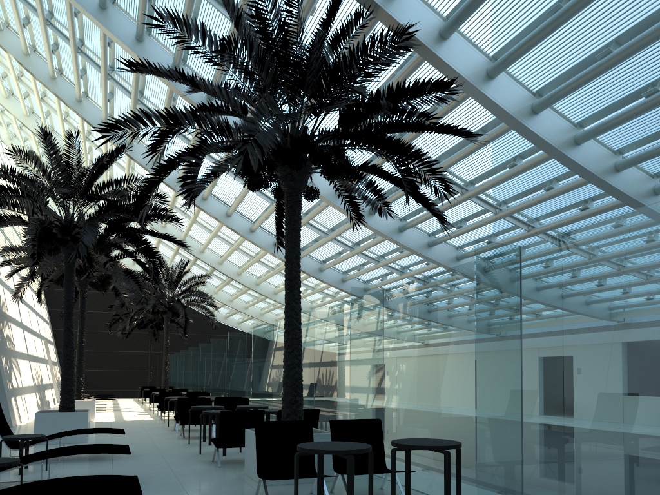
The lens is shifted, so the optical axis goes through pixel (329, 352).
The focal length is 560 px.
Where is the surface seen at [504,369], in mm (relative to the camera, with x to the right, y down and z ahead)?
(1608, 161, 5163)

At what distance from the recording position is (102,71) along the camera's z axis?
49.3 feet

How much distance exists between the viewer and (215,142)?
7267 millimetres

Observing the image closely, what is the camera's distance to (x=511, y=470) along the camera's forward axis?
5.15 meters

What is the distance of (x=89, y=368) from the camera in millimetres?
34932

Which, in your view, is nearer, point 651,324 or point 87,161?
point 651,324

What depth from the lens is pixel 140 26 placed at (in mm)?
12189

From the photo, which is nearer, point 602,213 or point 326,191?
point 602,213

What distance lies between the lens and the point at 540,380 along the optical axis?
500 cm

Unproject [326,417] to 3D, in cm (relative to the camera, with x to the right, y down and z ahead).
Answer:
(-6, 116, 989)

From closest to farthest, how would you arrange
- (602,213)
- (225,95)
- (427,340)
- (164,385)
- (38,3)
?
(427,340) → (225,95) → (602,213) → (38,3) → (164,385)

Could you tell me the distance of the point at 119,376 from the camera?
117 ft

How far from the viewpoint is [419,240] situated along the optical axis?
49.9ft

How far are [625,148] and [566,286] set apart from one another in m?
6.50

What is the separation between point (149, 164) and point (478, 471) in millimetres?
17039

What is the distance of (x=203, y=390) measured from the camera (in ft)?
68.7

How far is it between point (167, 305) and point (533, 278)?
22387 mm

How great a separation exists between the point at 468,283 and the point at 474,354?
771 mm

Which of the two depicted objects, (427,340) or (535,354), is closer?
(535,354)

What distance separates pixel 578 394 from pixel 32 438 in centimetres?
719

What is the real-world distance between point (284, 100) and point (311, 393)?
511 centimetres

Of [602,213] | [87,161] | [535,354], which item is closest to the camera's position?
[535,354]

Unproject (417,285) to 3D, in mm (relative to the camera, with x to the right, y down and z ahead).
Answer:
(1096, -831, 7055)
